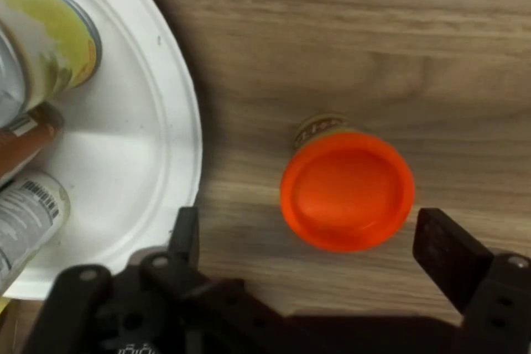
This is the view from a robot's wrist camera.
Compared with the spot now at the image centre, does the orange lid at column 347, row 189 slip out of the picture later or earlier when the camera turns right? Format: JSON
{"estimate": "later"}
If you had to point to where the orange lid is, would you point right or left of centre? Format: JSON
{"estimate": "right"}
